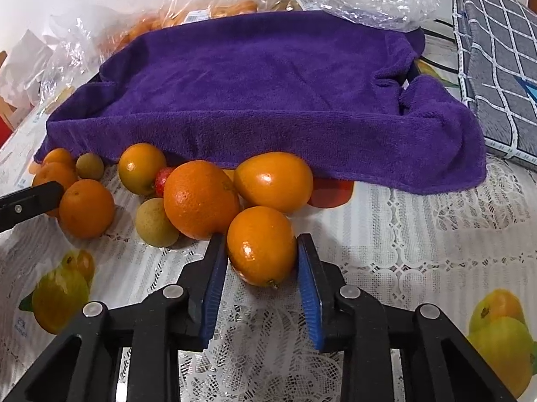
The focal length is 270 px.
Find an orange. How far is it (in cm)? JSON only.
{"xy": [261, 250], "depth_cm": 10.0}
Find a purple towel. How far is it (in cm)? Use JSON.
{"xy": [225, 91], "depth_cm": 22.8}
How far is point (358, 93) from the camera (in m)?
0.20
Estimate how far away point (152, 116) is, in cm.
16.3
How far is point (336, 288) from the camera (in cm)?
7.7
